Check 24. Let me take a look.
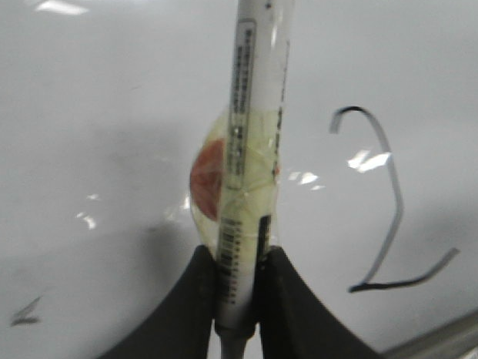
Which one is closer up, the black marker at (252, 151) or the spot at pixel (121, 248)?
the black marker at (252, 151)
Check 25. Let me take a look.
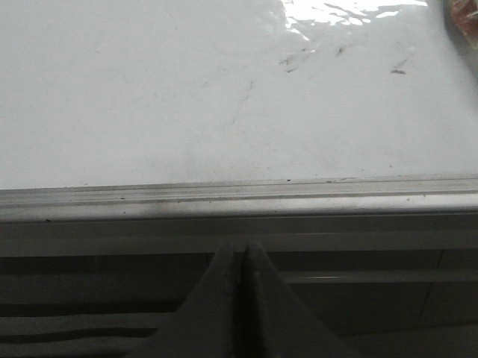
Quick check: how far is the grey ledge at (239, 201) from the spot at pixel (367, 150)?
80 millimetres
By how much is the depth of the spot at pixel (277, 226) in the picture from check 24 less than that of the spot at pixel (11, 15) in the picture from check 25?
54 millimetres
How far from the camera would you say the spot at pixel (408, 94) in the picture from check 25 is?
214 millimetres
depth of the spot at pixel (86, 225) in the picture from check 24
146 millimetres
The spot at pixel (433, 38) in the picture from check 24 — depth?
236 millimetres
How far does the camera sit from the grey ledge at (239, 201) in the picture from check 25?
214 millimetres
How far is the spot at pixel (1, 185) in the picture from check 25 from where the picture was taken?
229 millimetres
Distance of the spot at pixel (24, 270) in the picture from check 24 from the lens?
138 millimetres
